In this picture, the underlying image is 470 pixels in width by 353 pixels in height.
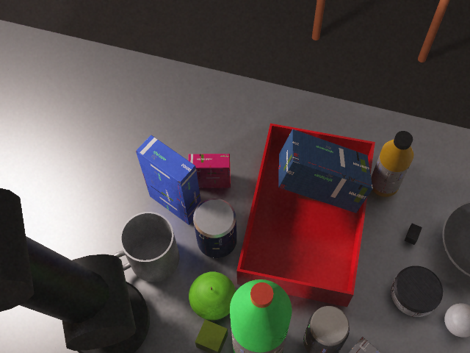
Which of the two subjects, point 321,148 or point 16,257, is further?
point 321,148

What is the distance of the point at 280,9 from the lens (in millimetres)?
2401

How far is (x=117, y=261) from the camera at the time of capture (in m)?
1.04

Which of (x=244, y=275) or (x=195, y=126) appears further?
(x=195, y=126)

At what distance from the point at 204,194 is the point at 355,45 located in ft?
4.17

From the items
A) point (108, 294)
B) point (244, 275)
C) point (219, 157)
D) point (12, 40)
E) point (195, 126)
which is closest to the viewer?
point (108, 294)

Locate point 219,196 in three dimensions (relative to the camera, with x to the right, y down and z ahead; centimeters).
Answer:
(-3.0, 3.9, 125.8)

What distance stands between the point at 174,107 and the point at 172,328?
0.46m

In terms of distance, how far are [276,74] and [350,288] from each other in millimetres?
1282

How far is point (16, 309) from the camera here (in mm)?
1165

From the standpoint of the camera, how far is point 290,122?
133.0 cm

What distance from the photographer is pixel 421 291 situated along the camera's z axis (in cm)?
113.2

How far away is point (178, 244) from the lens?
1.22 meters

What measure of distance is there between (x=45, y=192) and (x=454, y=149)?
2.658 ft

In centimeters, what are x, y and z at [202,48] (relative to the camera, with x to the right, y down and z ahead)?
(-11.7, -45.8, 232.8)

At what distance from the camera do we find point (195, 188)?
1.15 m

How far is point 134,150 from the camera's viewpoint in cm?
130.7

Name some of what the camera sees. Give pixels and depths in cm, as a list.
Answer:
- ball (458, 320): 109.1 cm
- box (211, 170): 119.9 cm
